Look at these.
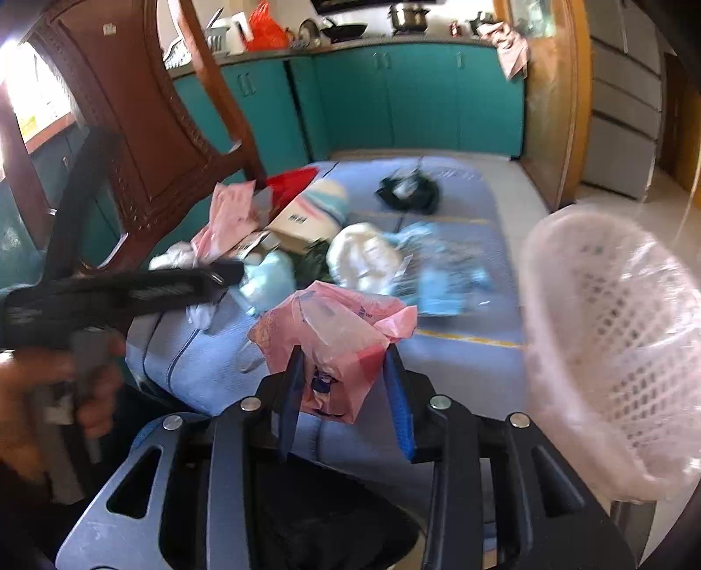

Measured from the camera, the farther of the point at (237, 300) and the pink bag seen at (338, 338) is the point at (237, 300).
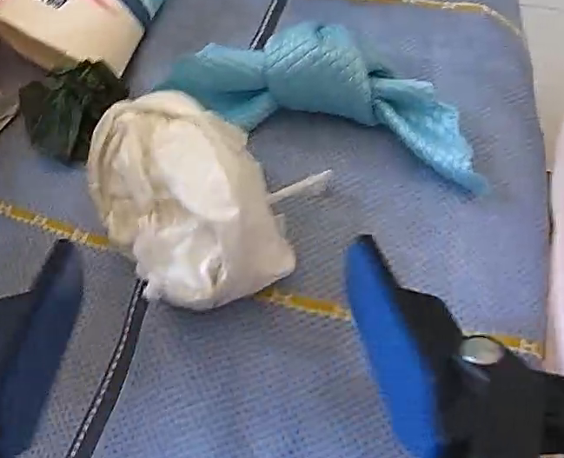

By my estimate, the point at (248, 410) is 15.7 centimeters from the camera.
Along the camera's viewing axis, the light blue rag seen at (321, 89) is 18.6 centimeters out.
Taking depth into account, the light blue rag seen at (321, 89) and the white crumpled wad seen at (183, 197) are 6.9 centimeters apart.
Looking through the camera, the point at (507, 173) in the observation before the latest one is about 125.9 centimeters away.
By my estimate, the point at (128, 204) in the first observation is 23.5 centimeters from the camera.
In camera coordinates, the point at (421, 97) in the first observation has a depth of 125.5 centimeters.
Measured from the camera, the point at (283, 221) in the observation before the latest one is 28.5 centimeters away.
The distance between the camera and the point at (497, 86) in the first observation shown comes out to 103.8 centimeters.
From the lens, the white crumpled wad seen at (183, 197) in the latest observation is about 15.0 centimeters away.
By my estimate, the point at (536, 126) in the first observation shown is 100.0 centimeters from the camera.
